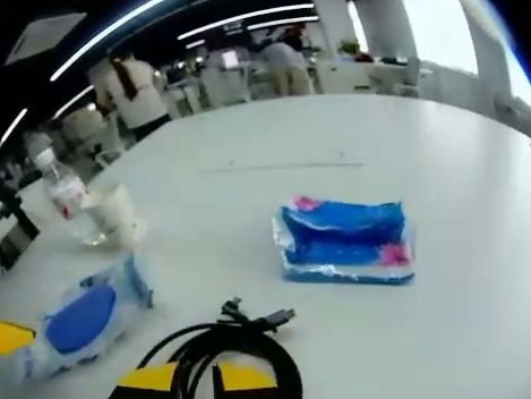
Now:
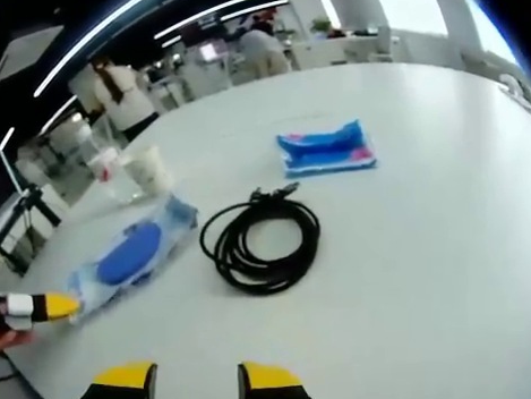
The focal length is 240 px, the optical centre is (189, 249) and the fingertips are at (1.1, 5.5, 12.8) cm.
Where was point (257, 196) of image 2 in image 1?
[231, 312]
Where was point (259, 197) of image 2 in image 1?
[233, 315]
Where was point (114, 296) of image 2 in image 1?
[61, 370]
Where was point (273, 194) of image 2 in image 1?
[253, 320]
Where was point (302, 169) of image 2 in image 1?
[307, 269]
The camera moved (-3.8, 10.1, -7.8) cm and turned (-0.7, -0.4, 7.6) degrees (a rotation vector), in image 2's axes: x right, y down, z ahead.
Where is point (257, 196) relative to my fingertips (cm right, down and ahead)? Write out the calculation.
In image 1: (231, 312)
Lens distortion: small
With the camera's turn undone = (231, 312) rotated by (0.7, 0.4, -7.6) degrees = (240, 303)
Shift in y = 303 − 196 = 107 px
Pixels from centre = 303 − 249 = 54 px
Depth = (focal length × move down − pixels from centre × move ahead) / shift = (240 × 10.1 − 54 × (-7.8)) / 107 = (2424 − (-421.2)) / 107 = 2845.2 / 107 = 26.6 cm
Right of the camera ≈ 7.8 cm
Down from the camera ≈ -6.1 cm
Offset = (right, down, depth) − fingertips = (7.8, -6.1, 26.6) − (1.1, 5.5, 12.8) = (6.7, -11.6, 13.8) cm
Would closing now pinch that exact spot? no
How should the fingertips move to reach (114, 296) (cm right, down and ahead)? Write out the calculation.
In image 1: (61, 370)
Lens distortion: too large to triangulate
Depth ≈ 28.4 cm
Right of the camera ≈ -9.3 cm
Down from the camera ≈ 5.9 cm
Offset = (right, down, depth) − fingertips = (-9.3, 5.9, 28.4) − (1.1, 5.5, 12.8) = (-10.4, 0.4, 15.6) cm
Would closing now pinch that exact spot? no
